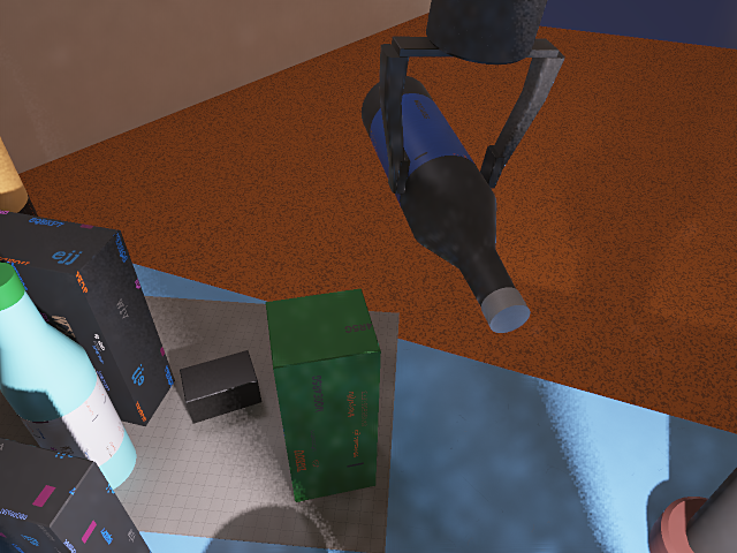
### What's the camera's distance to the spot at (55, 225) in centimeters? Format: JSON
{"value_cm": 44.4}

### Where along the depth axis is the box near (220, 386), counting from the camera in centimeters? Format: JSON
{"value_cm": 52.3}

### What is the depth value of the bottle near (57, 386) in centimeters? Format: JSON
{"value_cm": 39.0}

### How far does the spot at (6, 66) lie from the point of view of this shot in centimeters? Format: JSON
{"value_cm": 231.2}

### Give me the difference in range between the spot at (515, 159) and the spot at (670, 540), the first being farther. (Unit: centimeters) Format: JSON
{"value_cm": 226.7}

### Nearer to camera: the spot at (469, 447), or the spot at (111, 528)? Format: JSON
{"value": "spot at (111, 528)"}

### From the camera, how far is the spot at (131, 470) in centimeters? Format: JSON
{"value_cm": 49.5}

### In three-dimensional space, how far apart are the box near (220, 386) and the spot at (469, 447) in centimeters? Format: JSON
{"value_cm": 24.6}

